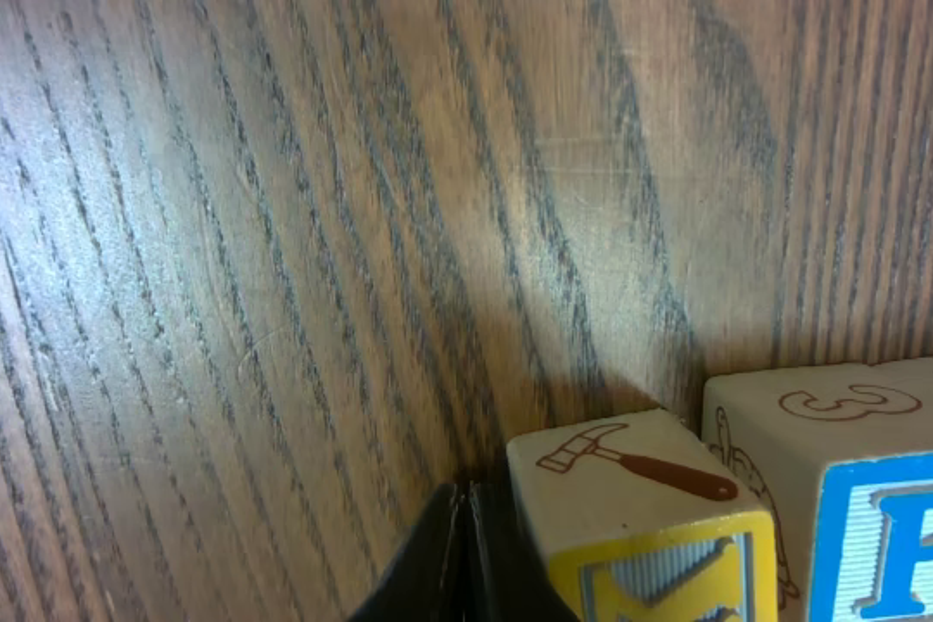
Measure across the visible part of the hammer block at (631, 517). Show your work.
Real size ≈ 3.1 cm
Opposite edges: (521, 521), (768, 513)
Size in the image = √((768 − 521)² + (521 − 513)²) = 247 px
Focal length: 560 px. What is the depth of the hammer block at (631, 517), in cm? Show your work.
Distance = focal length × real size / size in the image = 560 × 3.1 / 247 = 7.0 cm
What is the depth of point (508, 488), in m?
0.10
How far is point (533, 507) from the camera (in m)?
0.08
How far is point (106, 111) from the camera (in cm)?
8.0
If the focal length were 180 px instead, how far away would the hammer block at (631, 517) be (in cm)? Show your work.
Distance = focal length × real size / size in the image = 180 × 3.1 / 247 = 2.3 cm
